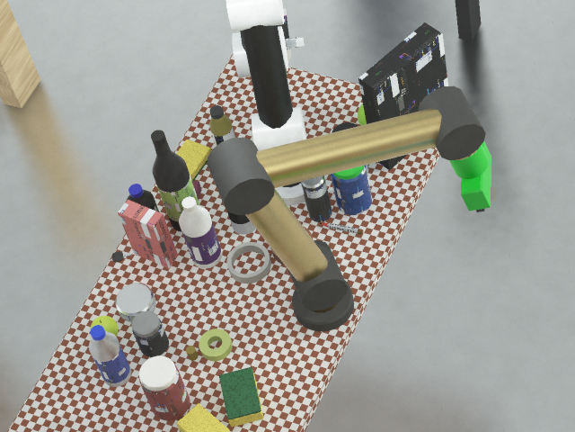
Operator: Depth of point <545, 328> from the viewer?
Robot: Roughly 4.16 m.
Operator: Find the distance between point <142, 303> and the camera.
Robot: Roughly 3.47 m.
Operator: Checking: how far is the sponge seen at <241, 397> from my camera right now?
Robot: Roughly 3.29 m.
Operator: How far does point <53, 425> lie from the point of view of this shot?
Robot: Roughly 3.36 m.
Operator: what depth is the bottle seen at <199, 234> at
Robot: Roughly 3.44 m.
Operator: Which sits in front relative to the camera, point <195, 355> or point <521, 49>?
Robot: Point <195, 355>.
Operator: Which is nearer to us in this shot, point <349, 1> or point <317, 196>?
Robot: Point <317, 196>.
Operator: How long would a straight line from the sponge seen at <241, 397> to the bottle seen at <199, 234> be?
Robot: Roughly 0.38 m.
